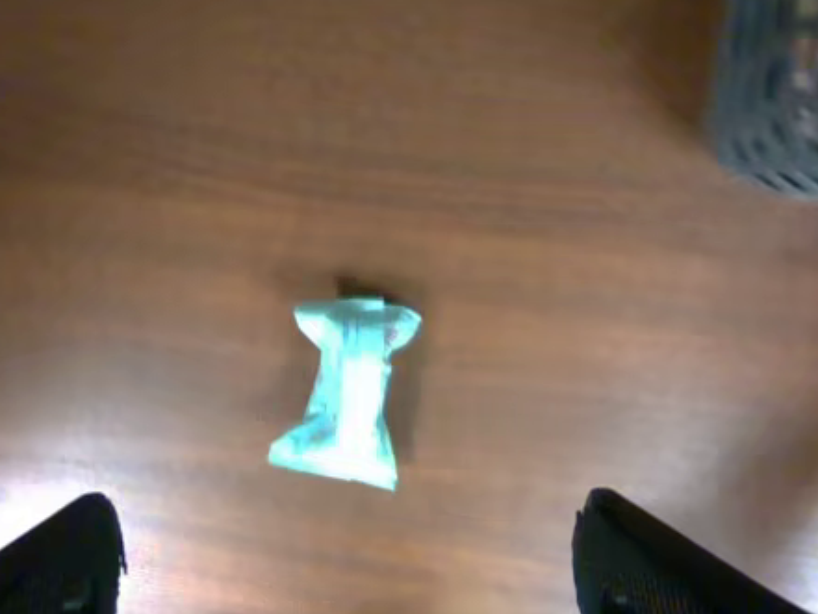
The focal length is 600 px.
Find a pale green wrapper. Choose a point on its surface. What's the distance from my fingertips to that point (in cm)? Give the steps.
Where the fingertips would meet: pixel (356, 528), depth: about 9.5 cm
Pale green wrapper: pixel (358, 329), depth: about 36.8 cm
Ahead = object depth - fingertip depth = 36.8 - 9.5 = 27.3 cm
Right of the fingertips: about -0.2 cm
Down from the fingertips: about -2.5 cm
Straight-line distance = sqrt(ahead^2 + right^2 + down^2) = sqrt(27.3^2 + (-0.2)^2 + (-2.5)^2) = 27.4 cm
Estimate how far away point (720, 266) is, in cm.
38.9
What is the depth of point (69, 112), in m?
0.397
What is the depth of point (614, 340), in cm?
39.8
